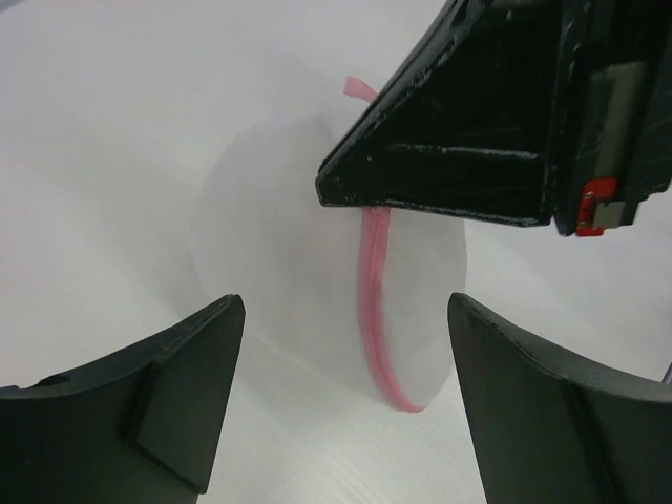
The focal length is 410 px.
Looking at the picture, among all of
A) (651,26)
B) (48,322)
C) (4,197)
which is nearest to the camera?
(651,26)

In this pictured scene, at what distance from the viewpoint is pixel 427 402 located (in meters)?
0.34

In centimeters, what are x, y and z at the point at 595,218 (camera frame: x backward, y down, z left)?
(-11.3, -0.9, -7.1)

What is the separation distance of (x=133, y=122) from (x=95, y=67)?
0.08 meters

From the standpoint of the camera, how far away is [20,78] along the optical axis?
1.263ft

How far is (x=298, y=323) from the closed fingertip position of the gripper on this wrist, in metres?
0.20

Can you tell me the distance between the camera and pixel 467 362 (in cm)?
12.6

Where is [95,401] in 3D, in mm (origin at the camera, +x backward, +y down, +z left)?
(-63, 23, 38)

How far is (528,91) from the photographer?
0.371 ft

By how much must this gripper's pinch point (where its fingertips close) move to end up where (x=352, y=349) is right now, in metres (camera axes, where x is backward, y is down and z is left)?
(-0.194, 0.061, -0.008)

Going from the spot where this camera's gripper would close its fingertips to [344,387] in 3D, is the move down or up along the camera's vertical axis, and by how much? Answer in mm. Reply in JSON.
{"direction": "down", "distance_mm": 91}

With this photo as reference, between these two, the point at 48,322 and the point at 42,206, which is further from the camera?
the point at 42,206

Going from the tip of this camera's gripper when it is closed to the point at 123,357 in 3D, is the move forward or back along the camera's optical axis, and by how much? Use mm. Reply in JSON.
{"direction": "back", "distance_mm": 60}

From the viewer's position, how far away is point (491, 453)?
105 mm

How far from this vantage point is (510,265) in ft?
1.27

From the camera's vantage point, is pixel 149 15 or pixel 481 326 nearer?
pixel 481 326

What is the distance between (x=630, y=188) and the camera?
105 mm

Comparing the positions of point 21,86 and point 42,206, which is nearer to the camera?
point 42,206

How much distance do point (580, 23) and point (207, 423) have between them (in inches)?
5.34

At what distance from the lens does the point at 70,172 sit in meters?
0.36

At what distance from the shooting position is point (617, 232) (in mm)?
415

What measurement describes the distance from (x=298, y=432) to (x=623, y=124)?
0.973 feet

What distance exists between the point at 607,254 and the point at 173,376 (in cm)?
43.7

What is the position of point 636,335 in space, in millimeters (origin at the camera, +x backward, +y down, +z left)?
(-381, 78, -278)

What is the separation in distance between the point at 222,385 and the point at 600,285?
0.39m

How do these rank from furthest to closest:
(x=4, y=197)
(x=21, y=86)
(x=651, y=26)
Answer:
(x=21, y=86) > (x=4, y=197) > (x=651, y=26)

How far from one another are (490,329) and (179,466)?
0.08 m
